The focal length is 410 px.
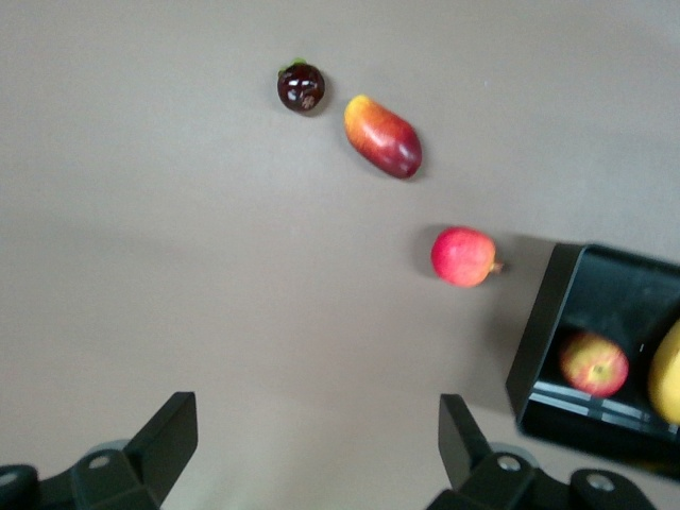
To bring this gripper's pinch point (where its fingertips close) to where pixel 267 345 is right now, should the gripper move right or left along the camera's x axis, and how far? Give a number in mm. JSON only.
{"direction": "left", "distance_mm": 105}

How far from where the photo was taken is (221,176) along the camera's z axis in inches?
23.33

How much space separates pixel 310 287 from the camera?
23.60 inches

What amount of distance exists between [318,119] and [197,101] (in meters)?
0.177

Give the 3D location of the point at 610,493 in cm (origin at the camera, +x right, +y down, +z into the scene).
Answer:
(6.0, 5.2, 9.2)

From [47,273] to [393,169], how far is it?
0.574m

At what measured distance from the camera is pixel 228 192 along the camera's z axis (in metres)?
0.595

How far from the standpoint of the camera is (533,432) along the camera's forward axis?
0.497 m

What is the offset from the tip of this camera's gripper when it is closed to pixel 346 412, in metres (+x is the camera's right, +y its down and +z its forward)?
(0.016, 0.170, 0.459)

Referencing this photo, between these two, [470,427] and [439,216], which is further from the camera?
[439,216]

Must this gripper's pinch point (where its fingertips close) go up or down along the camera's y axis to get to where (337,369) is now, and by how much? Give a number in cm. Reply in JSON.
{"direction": "down", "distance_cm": 10.1}

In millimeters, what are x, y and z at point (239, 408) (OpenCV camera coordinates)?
(-164, 235, 648)

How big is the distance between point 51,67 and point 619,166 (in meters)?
0.802

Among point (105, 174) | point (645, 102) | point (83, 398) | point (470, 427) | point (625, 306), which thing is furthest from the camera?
point (83, 398)

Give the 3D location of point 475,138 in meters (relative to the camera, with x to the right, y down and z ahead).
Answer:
(0.172, -0.158, 0.536)

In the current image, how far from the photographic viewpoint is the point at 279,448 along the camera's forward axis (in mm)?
649

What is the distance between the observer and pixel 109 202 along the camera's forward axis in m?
0.623

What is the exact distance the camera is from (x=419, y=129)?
1.784 ft

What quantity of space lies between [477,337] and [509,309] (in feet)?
0.191

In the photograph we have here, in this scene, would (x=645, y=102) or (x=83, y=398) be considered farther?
(x=83, y=398)

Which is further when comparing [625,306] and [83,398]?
[83,398]

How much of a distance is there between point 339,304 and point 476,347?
8.02 inches

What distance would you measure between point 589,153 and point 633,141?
0.173 feet

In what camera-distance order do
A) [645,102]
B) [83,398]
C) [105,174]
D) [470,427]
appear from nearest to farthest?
[470,427]
[645,102]
[105,174]
[83,398]

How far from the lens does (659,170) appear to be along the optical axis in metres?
0.511

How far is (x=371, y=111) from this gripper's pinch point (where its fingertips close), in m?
0.420

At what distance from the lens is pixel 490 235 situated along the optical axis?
553 mm
